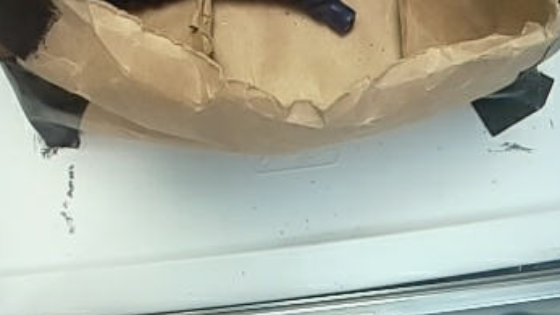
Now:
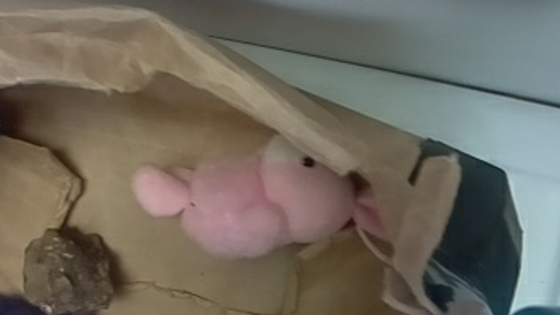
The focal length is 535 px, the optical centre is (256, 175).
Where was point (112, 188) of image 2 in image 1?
out of view
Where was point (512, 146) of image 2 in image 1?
out of view
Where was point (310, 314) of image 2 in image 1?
out of view
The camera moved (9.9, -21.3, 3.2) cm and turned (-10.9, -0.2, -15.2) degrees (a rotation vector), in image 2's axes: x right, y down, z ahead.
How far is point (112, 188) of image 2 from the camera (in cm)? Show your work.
Same point in image 1: out of view, so can't triangulate
Depth by eye: about 21.5 cm
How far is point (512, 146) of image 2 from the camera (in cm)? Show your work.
Same point in image 1: out of view, so can't triangulate
Depth by eye: about 19.9 cm
